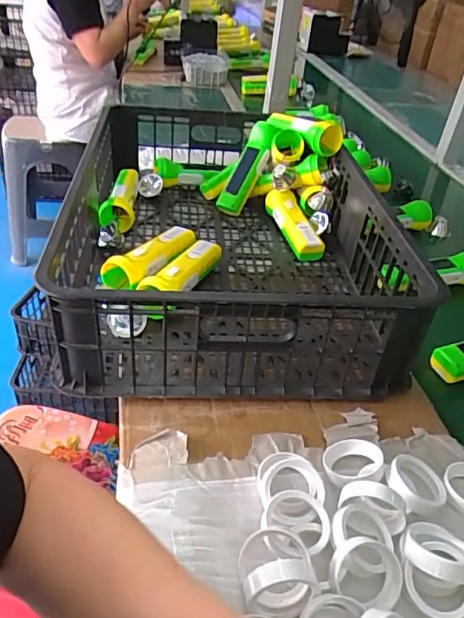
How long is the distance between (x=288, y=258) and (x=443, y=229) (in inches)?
10.59

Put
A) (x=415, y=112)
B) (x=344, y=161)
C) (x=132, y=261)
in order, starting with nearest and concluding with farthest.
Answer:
(x=132, y=261)
(x=344, y=161)
(x=415, y=112)

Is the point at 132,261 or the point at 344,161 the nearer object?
the point at 132,261

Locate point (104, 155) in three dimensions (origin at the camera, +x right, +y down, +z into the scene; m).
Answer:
(-0.192, -0.232, 0.763)

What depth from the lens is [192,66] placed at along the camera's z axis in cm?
112.0

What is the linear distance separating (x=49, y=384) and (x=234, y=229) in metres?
0.857

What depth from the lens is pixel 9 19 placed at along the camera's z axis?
117.6 cm

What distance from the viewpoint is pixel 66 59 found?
1144mm

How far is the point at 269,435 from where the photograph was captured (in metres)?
0.499

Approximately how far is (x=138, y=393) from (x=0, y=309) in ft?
4.499

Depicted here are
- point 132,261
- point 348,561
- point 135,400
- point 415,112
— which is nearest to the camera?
point 348,561

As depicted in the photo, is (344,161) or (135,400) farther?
(344,161)

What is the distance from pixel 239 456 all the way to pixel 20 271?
1416 millimetres

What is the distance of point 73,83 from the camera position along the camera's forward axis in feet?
4.043

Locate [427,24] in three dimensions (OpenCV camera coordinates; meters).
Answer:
(0.730, -1.065, 1.919)

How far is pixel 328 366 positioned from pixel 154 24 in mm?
1033

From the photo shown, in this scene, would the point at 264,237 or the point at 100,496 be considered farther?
the point at 264,237

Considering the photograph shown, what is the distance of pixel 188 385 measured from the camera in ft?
1.734

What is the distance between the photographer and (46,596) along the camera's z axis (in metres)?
0.288

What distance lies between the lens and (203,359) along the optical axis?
0.566m

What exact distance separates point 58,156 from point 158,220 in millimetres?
800

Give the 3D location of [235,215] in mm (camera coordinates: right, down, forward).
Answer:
(6, -147, 801)

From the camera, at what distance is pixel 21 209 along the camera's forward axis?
4.969 feet
